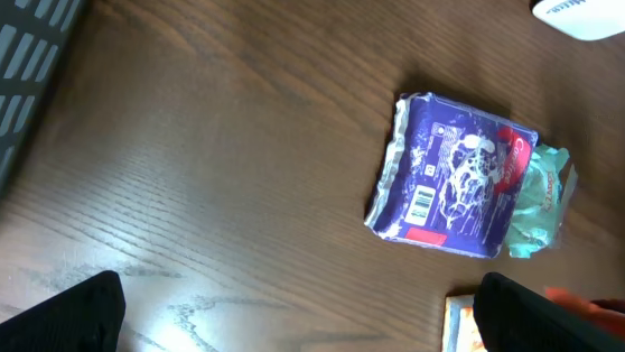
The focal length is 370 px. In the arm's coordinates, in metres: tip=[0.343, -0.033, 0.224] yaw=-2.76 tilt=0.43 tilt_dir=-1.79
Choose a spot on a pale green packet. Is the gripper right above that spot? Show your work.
Pale green packet: at (542, 203)
Going straight down, the gripper lands at: (228, 175)
Offset right in the picture ≈ 0.294 m
Offset up in the picture ≈ -0.027 m
Picture right, in the arm's axes = (cos(yaw), sin(yaw)) = (cos(-2.76), sin(-2.76)) = (-0.928, -0.372)
Picture up, in the arm's axes = (-sin(yaw), cos(yaw)) = (0.372, -0.928)
Move = offset right × picture right + offset up × picture up = 0.294 × (-0.928, -0.372) + (-0.027) × (0.372, -0.928) = (-0.283, -0.084) m
New position = tip + move = (0.343, -0.033) + (-0.283, -0.084) = (0.060, -0.117) m
Distance to move = √((-0.283)² + (-0.084)²) = 0.295 m
Lined up (within 0.02 m)? 0.295 ≥ 0.02, so no
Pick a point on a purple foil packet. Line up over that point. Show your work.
Purple foil packet: at (457, 158)
Going straight down, the gripper lands at: (228, 175)
Offset right in the picture ≈ 0.182 m
Offset up in the picture ≈ 0.019 m
Picture right, in the arm's axes = (cos(yaw), sin(yaw)) = (cos(-2.76), sin(-2.76)) = (-0.928, -0.372)
Picture up, in the arm's axes = (-sin(yaw), cos(yaw)) = (0.372, -0.928)
Move = offset right × picture right + offset up × picture up = 0.182 × (-0.928, -0.372) + 0.019 × (0.372, -0.928) = (-0.162, -0.085) m
New position = tip + move = (0.343, -0.033) + (-0.162, -0.085) = (0.181, -0.118) m
Distance to move = √((-0.162)² + (-0.085)²) = 0.183 m
Lined up before the move (within 0.02 m)? 0.183 ≥ 0.02, so no
